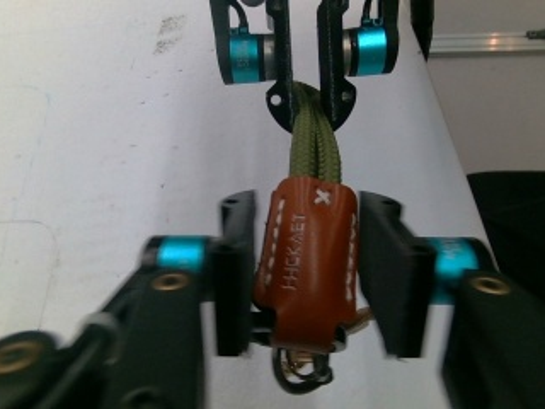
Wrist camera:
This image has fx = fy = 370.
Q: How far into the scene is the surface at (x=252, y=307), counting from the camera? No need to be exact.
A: 8 centimetres
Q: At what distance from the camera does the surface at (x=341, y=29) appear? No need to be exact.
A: 12 centimetres
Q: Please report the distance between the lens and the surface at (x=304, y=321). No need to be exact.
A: 8 centimetres
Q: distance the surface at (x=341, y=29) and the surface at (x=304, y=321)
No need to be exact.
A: 9 centimetres
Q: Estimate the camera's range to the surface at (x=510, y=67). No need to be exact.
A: 91 centimetres
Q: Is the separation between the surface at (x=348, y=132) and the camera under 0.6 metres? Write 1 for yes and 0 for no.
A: 1
